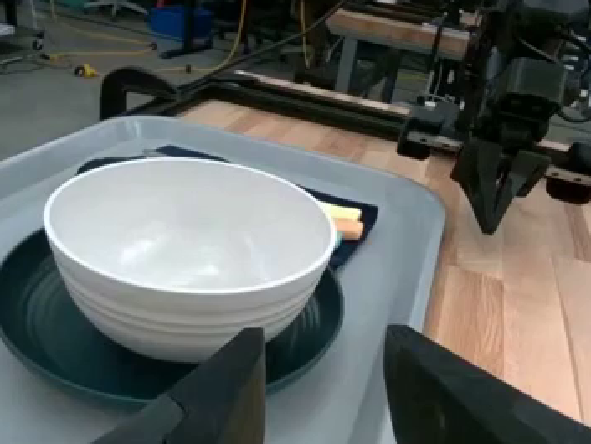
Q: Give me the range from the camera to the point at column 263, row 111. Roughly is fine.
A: Approximately 0.76 metres.
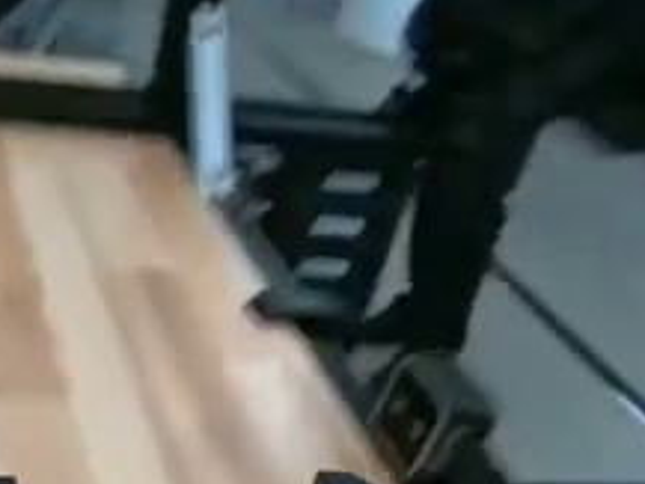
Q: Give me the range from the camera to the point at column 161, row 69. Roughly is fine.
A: Approximately 0.78 metres.
